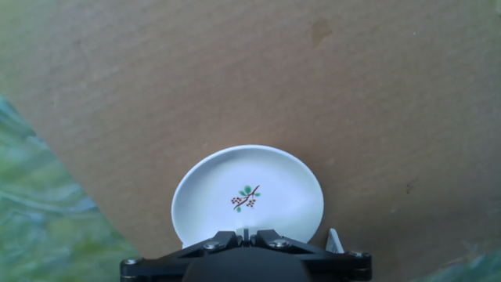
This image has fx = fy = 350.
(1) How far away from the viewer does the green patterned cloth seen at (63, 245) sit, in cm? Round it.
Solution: approx. 27 centimetres
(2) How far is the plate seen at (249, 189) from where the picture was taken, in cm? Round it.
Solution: approx. 23 centimetres
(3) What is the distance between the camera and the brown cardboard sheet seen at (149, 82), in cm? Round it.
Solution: approx. 21 centimetres
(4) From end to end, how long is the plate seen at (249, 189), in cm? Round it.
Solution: approx. 9 centimetres
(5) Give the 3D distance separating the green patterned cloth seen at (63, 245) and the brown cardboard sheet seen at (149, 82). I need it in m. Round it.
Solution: approx. 0.15 metres
